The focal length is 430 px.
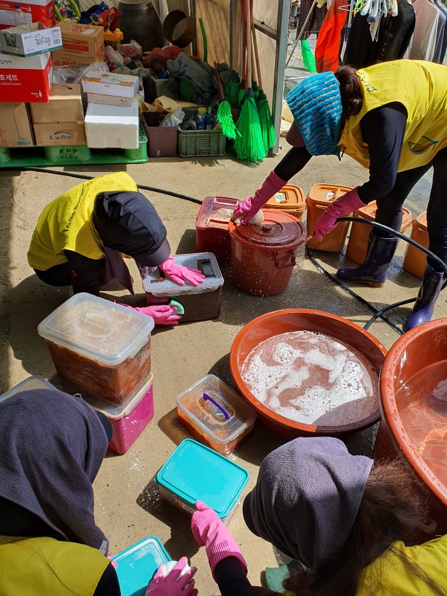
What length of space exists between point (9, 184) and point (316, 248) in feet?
8.95

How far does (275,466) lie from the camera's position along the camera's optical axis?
1074mm

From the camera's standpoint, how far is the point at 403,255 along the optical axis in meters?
3.38

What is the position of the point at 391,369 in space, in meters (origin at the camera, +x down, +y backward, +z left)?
(0.26, -1.58, -0.62)

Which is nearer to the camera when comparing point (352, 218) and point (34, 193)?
point (352, 218)

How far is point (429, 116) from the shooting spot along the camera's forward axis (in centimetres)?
212

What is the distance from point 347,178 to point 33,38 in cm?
308

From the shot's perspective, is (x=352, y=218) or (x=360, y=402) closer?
(x=360, y=402)

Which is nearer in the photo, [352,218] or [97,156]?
[352,218]

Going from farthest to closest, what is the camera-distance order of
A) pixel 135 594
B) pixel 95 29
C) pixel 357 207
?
pixel 95 29
pixel 357 207
pixel 135 594

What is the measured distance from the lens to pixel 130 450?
1915mm

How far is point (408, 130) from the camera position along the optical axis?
212 cm

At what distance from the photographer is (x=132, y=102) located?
4.16m

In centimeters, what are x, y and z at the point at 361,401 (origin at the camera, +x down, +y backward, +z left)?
(50, -208, -66)

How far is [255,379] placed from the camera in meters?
2.18

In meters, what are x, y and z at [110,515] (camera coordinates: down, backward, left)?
(0.85, -1.69, 0.44)

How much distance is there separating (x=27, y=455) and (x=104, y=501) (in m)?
0.79

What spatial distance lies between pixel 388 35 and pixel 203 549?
415 centimetres

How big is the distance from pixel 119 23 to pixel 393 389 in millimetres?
7315

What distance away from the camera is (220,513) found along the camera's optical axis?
1.60 metres

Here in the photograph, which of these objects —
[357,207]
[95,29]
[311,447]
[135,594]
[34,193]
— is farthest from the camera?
[95,29]

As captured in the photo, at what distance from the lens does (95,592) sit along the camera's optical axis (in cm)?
113

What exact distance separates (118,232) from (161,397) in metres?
0.83
